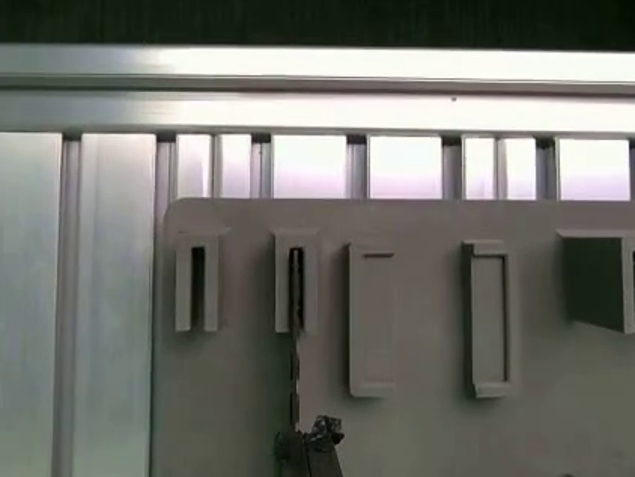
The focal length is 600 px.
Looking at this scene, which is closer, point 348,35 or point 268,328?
point 268,328

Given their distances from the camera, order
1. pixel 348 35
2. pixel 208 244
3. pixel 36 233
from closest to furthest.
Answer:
pixel 208 244 < pixel 36 233 < pixel 348 35

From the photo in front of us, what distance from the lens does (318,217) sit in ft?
0.79

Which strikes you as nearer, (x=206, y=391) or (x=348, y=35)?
(x=206, y=391)

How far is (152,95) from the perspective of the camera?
0.24m

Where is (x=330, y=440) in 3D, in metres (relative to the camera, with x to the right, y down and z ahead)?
(0.003, 0.052, 0.157)

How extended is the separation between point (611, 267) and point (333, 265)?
9.8 centimetres

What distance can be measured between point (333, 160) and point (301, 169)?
1.4 centimetres

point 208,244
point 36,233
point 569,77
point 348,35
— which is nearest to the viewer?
point 208,244

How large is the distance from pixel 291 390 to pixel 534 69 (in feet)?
0.54

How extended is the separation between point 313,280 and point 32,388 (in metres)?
0.12

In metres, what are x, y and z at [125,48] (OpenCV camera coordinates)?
(-0.080, -0.079, 0.237)

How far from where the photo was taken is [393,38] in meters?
1.06

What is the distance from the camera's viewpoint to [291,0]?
104.5 centimetres

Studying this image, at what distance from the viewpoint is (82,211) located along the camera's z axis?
0.24 metres

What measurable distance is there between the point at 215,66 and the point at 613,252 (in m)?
0.16

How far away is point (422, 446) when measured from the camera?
24.5 centimetres

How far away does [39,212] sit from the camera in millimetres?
235

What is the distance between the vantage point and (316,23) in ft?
3.44

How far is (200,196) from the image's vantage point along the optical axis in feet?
0.79

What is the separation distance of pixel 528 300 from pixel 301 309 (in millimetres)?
94

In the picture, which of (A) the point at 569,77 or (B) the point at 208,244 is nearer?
(B) the point at 208,244

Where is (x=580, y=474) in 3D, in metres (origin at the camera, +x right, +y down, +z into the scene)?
(0.103, 0.093, 0.250)
